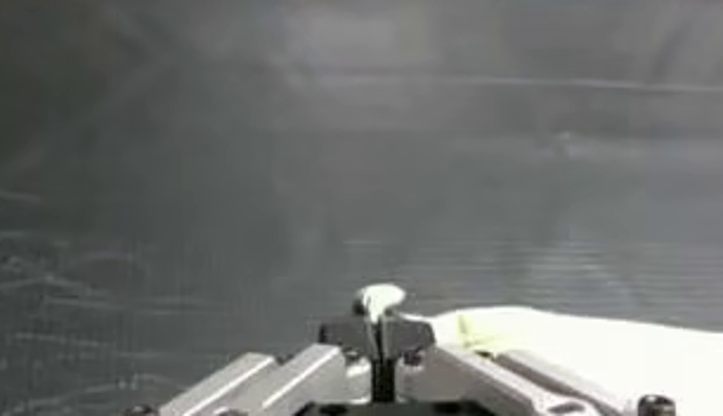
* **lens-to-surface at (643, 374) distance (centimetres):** 25.5
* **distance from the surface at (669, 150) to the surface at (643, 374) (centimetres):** 9.7
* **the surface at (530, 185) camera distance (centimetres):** 27.9
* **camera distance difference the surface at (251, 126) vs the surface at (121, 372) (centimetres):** 6.8
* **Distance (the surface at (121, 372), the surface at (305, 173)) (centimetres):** 9.1
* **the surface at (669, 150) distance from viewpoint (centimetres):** 30.7
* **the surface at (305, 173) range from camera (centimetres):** 26.3
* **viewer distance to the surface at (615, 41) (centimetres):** 34.9
